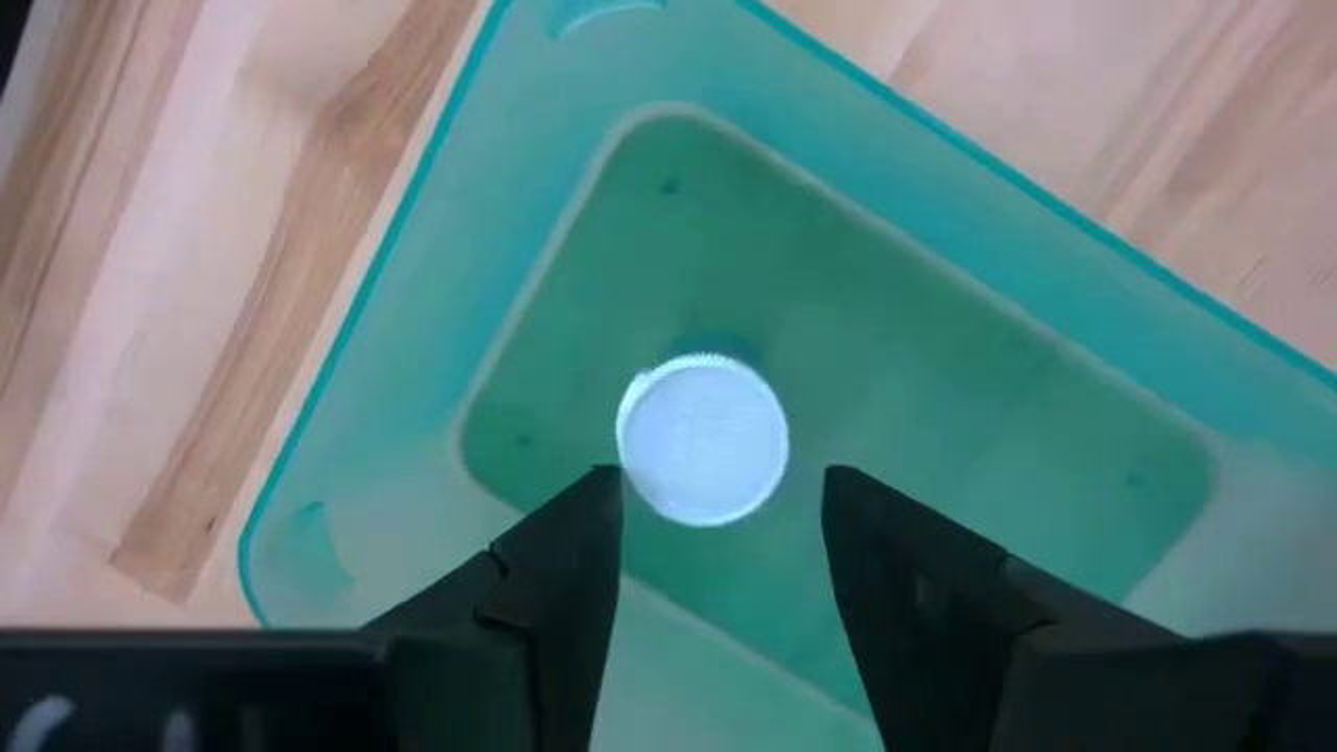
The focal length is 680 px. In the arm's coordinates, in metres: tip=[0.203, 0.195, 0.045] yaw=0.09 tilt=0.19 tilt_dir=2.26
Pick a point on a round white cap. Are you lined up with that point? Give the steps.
Round white cap: pixel (702, 437)
Where the gripper would land: (735, 499)
Offset right in the picture ~ -0.005 m
Offset up in the picture ~ 0.010 m
Picture right, in the arm's axes = (cos(yaw), sin(yaw)) = (cos(0.09), sin(0.09)) = (0.996, 0.090)
Picture up, in the arm's axes = (-sin(yaw), cos(yaw)) = (-0.090, 0.996)
Move = offset right * picture right + offset up * picture up = -0.005 * (0.996, 0.090) + 0.010 * (-0.090, 0.996) = (-0.006, 0.010) m
Goal = tip + move = (0.203, 0.195) + (-0.006, 0.010) = (0.197, 0.205) m
Distance to move = sqrt((-0.006)**2 + 0.010**2) = 0.012 m
Lined up (within 0.02 m)? 0.012 < 0.02, so yes
